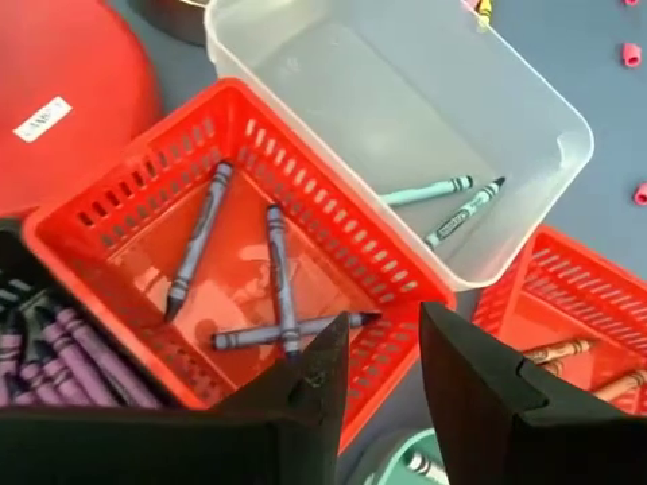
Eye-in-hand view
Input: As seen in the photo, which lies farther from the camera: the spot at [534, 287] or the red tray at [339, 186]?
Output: spot at [534, 287]
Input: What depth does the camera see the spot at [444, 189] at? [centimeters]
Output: 27.2
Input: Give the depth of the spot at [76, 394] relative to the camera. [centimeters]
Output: 20.4
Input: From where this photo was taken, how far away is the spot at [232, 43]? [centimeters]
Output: 23.5
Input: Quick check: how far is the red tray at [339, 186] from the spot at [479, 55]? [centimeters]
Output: 13.0
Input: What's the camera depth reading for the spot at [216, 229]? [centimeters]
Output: 24.2
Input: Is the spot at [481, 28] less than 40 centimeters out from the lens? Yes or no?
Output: Yes
